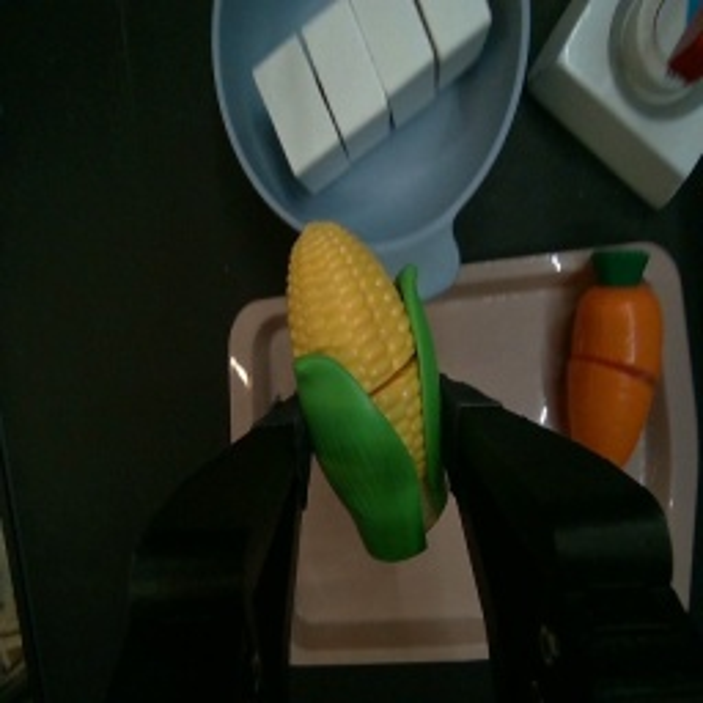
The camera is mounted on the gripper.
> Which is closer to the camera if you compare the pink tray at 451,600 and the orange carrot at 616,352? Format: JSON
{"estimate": "orange carrot"}
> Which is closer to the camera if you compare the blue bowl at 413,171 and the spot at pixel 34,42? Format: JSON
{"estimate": "blue bowl at 413,171"}
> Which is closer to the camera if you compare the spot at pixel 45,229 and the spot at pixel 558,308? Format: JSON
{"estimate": "spot at pixel 558,308"}
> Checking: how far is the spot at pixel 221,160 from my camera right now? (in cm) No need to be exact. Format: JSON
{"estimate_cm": 28}
